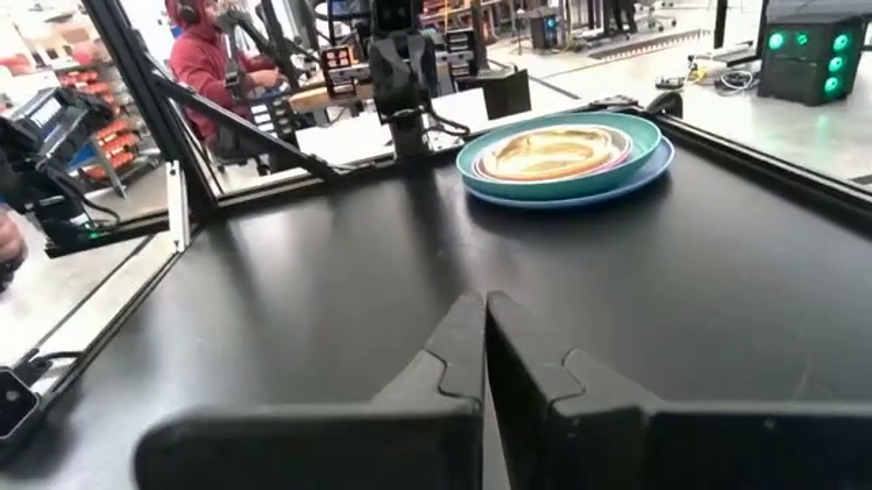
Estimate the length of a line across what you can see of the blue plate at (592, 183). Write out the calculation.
Actual size ≈ 23.4 cm
Opposite edges: (458, 168), (656, 146)
Size in the image = √((656 - 458)² + (168 - 146)²) = 199 px
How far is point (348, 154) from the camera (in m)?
0.85
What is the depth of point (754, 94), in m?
3.08
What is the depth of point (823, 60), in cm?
262.7
